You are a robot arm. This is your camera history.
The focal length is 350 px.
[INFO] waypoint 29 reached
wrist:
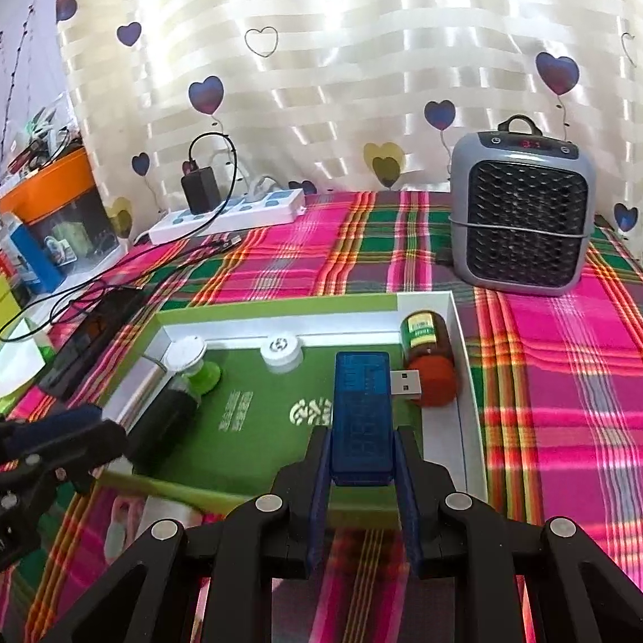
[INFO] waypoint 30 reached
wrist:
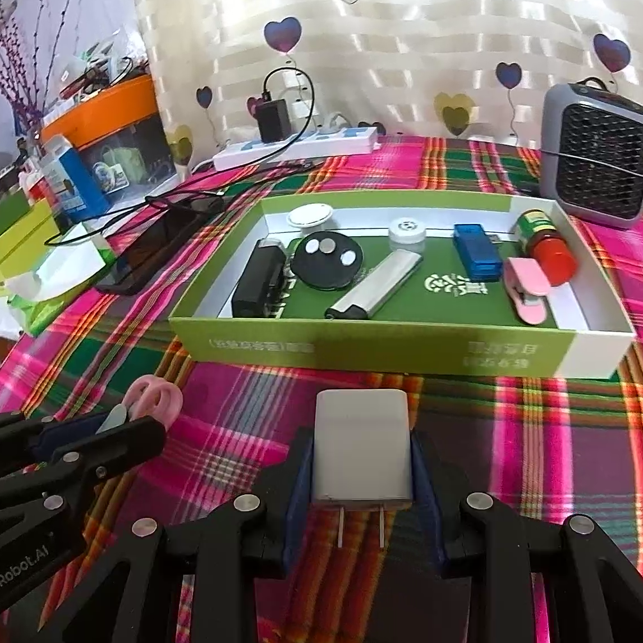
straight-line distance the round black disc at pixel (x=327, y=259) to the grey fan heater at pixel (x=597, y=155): 256 mm
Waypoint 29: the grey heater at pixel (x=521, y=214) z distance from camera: 222 mm
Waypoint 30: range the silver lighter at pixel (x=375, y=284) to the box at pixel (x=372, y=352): 58 mm
